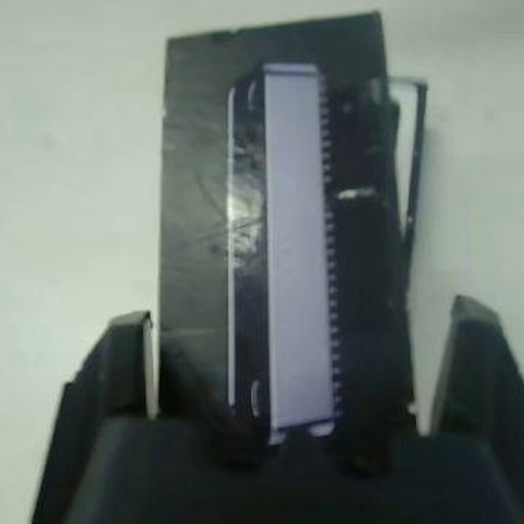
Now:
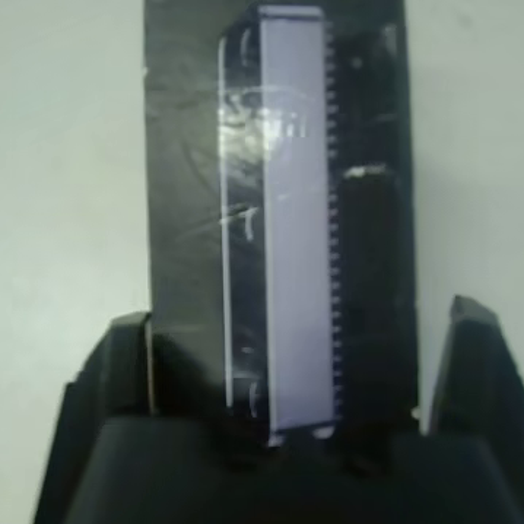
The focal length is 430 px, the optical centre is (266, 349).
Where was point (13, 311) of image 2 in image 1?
[112, 286]
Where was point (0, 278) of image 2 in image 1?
[105, 262]
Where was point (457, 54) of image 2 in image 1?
[470, 124]
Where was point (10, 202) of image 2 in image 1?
[118, 209]
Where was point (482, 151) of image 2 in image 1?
[482, 196]
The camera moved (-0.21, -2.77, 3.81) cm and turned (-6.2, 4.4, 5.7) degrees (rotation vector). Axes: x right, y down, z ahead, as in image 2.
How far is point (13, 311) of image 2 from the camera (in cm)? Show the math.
Same point in image 1: (112, 286)
Lens distortion: small
Without the rotation = (112, 286) rotated by (6.2, -4.4, -5.7) degrees = (62, 253)
Parallax in y = 253 - 311 = -58 px
Pixels from centre = 253 - 349 = -96 px
Depth = (focal length * move down - pixels from centre * move ahead) / parallax = (430 * (-2.77) - (-96) * 3.81) / (-58) = (-1191.1 - (-365.76)) / (-58) = -825.34 / (-58) = 14.2 cm
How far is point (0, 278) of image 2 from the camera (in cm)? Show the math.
Same point in image 1: (105, 262)
Lens distortion: small
Without the rotation = (105, 262) rotated by (6.2, -4.4, -5.7) degrees = (50, 228)
Parallax in x = 50 - 0 = 50 px
Pixels from centre = 50 - 266 = -216 px
Depth = (focal length * move right - pixels from centre * move ahead) / parallax = (430 * (-0.21) - (-216) * 3.81) / 50 = (-90.3 - (-822.96)) / 50 = 732.66 / 50 = 14.7 cm
